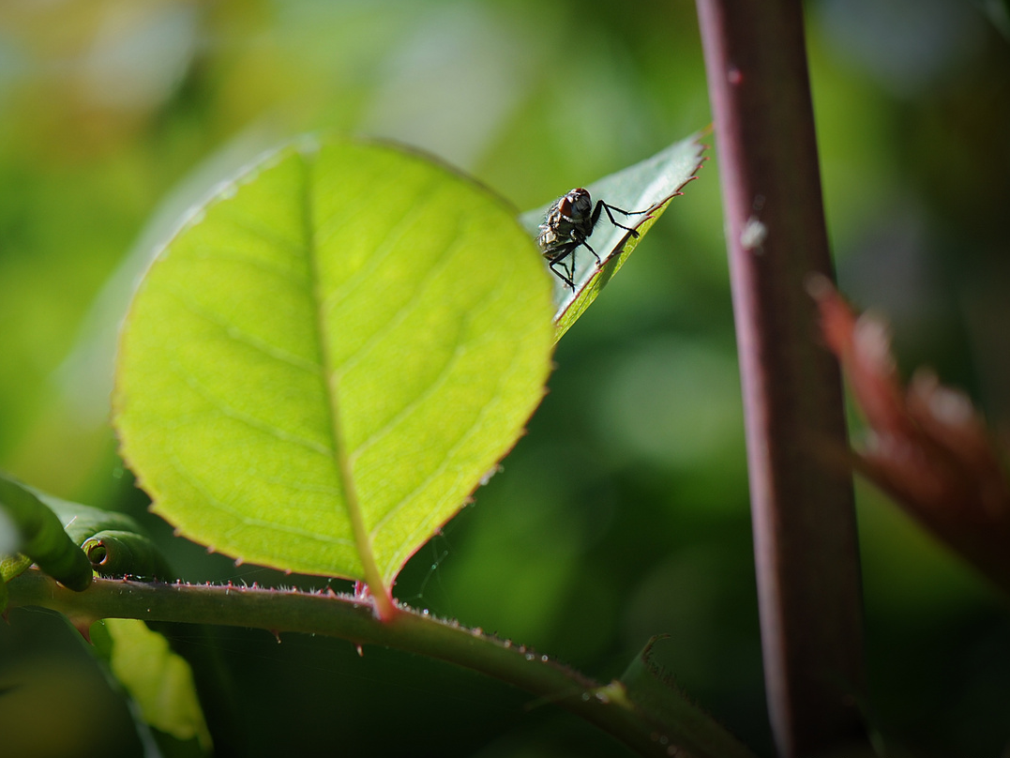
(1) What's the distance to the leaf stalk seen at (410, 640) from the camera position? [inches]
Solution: 3.8 in
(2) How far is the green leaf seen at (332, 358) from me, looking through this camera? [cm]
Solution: 9.4 cm
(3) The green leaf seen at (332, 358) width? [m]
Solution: 0.037 m
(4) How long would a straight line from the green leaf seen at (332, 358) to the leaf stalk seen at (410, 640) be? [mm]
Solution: 25 mm
